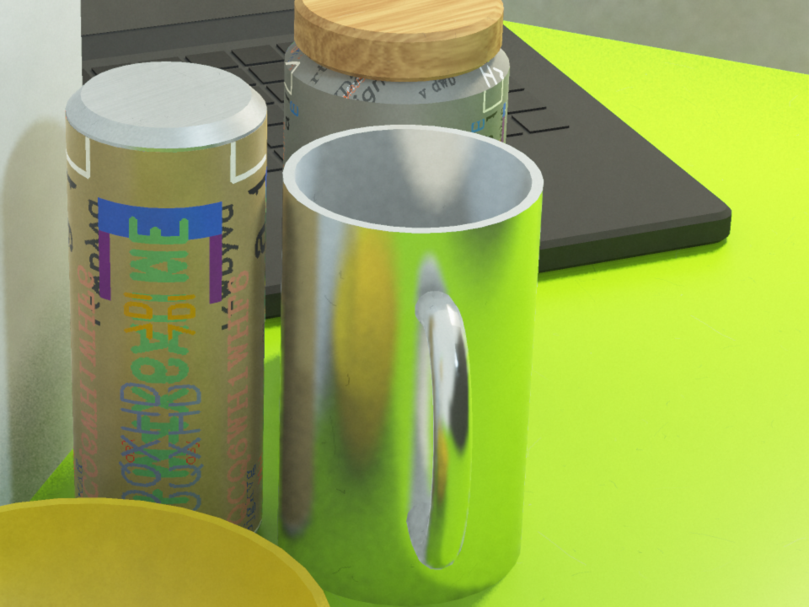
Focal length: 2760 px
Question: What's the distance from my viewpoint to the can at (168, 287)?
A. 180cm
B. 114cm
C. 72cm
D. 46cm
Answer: C.

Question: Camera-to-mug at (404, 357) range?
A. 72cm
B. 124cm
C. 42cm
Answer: A.

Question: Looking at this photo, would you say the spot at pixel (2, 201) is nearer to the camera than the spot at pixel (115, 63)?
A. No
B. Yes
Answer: B.

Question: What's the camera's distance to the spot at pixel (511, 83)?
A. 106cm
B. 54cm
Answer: A.

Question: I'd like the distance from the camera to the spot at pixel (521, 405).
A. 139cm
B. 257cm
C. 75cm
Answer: C.

